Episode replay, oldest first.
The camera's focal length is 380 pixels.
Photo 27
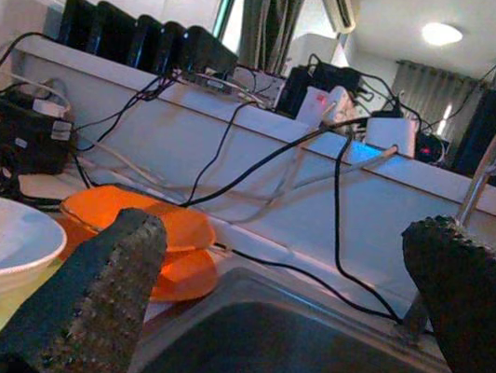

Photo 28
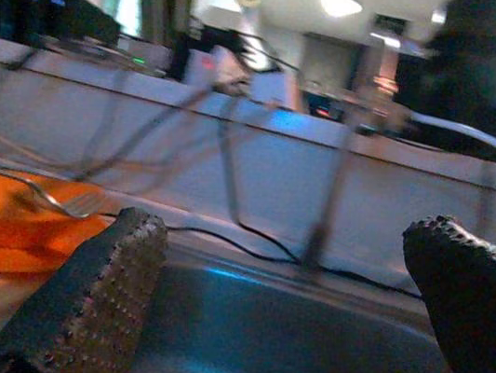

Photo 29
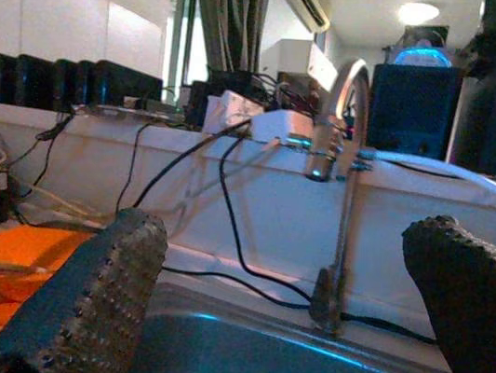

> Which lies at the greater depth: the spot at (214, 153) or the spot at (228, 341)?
spot at (214, 153)
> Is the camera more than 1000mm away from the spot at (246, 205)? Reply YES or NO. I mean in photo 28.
NO
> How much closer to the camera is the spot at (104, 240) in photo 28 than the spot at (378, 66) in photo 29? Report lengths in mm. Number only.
505
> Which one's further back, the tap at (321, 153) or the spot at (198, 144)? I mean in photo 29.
spot at (198, 144)
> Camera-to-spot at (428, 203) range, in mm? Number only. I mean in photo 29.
459
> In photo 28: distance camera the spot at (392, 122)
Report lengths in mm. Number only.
326
